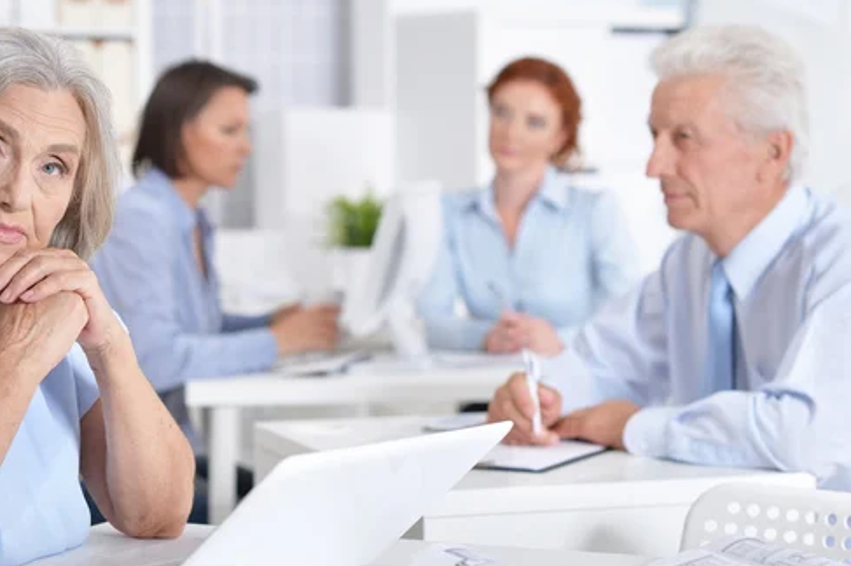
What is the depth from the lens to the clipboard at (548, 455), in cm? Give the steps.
Edge pixels: (481, 459), (604, 452)
Real size across the view ≈ 18.7 cm
Apparent size = √((604 − 481)² + (459 − 452)²) = 123 px
Focal length ≈ 1560 px
Distance from the camera = focal length × real size ÷ apparent size = 1560 × 18.7 ÷ 123 = 237.2 cm
